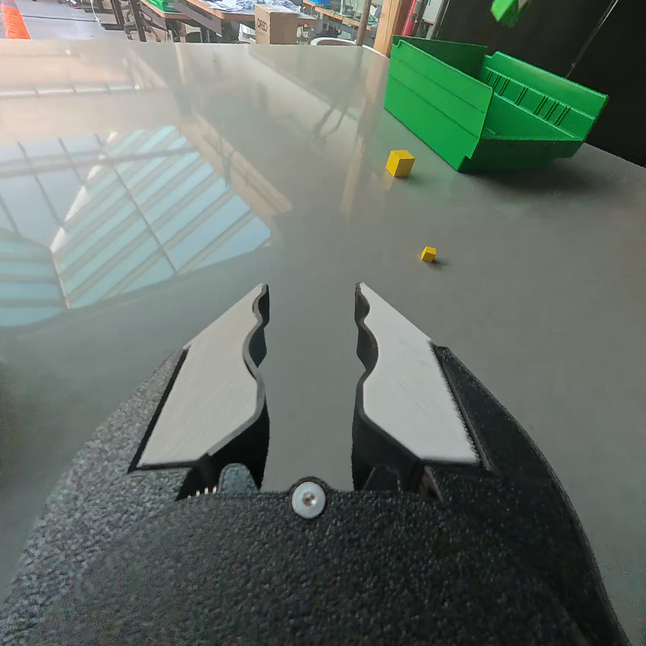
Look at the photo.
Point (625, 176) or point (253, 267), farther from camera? point (625, 176)
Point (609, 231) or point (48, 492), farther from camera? point (609, 231)
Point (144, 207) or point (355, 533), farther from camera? point (144, 207)
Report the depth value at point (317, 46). 81.9 centimeters
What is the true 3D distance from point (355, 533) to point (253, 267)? 23.2 centimeters
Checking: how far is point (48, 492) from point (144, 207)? 24.7 centimeters
